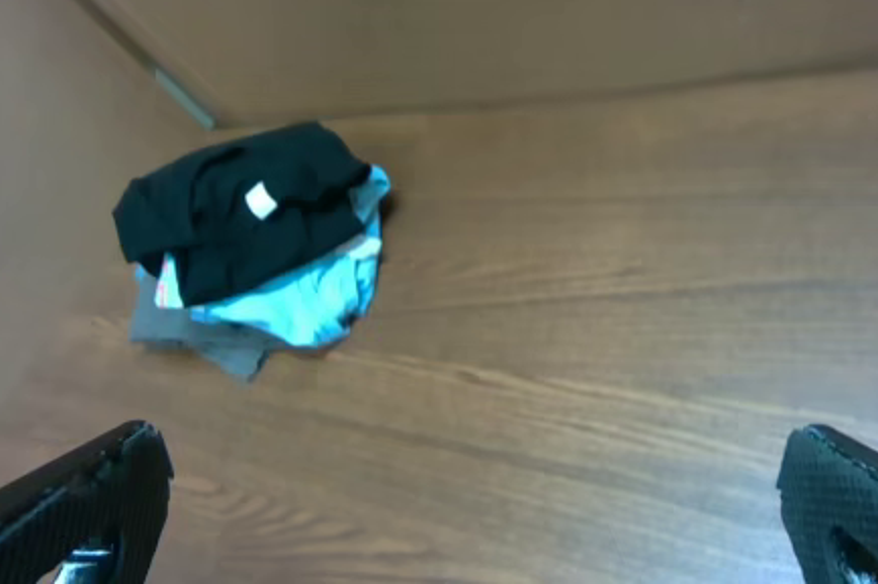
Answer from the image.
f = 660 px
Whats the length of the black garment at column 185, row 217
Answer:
about 258 millimeters
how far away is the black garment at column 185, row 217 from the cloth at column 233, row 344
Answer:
about 158 millimeters
